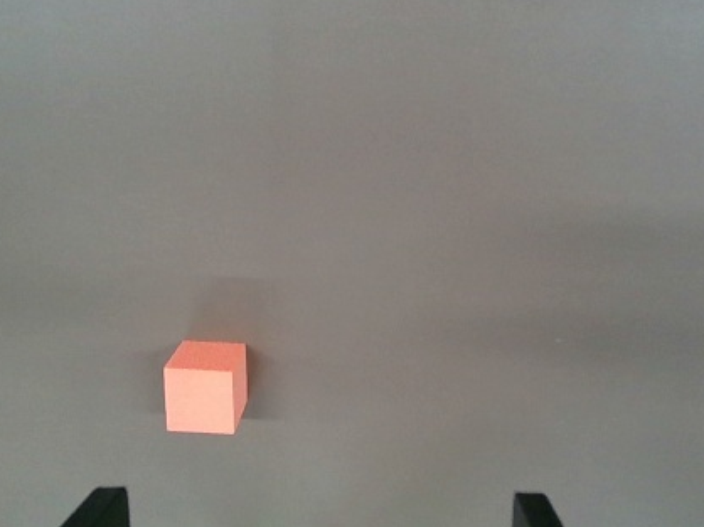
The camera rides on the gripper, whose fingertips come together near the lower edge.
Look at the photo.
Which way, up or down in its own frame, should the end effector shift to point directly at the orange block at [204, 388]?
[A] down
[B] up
[A]
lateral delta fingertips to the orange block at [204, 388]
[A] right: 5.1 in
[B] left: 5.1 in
[B]
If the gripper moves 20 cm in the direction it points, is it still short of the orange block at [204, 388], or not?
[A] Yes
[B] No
[A]
